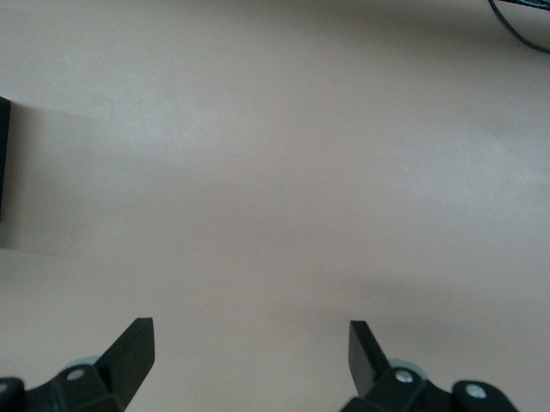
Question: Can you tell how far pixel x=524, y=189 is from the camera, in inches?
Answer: 23.2 inches

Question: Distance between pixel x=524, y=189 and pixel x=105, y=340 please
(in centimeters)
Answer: 80.6 centimeters

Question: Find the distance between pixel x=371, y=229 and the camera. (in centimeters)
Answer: 59.2 centimeters

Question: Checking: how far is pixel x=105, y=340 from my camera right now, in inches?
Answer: 23.8 inches

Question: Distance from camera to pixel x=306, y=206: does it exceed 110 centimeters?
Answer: no

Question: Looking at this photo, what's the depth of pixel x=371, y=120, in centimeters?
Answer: 57.8 centimeters

